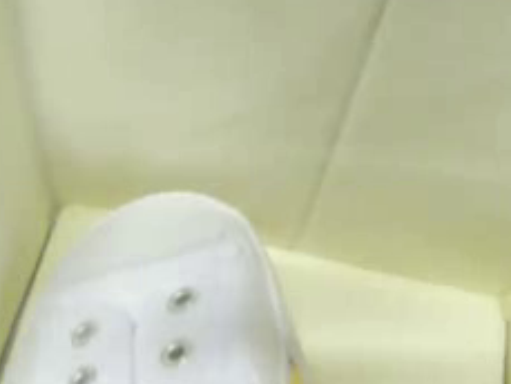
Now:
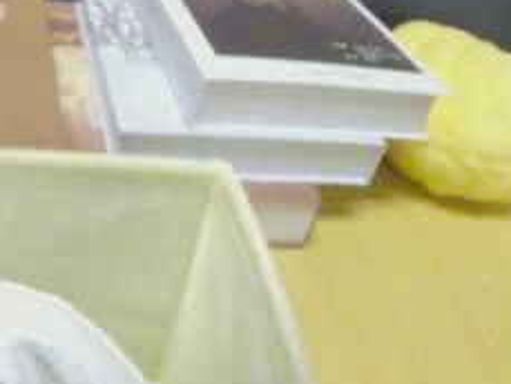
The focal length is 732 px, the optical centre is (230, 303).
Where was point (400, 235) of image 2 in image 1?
out of view
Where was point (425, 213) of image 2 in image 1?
out of view
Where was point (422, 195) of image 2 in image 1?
out of view
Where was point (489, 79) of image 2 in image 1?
out of view
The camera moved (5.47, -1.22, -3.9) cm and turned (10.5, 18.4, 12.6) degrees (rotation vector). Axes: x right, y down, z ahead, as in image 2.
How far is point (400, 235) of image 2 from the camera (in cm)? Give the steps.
In image 1: out of view, so can't triangulate
Estimated depth ≈ 48.5 cm
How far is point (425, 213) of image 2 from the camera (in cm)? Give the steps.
In image 1: out of view, so can't triangulate
Estimated depth ≈ 51.4 cm
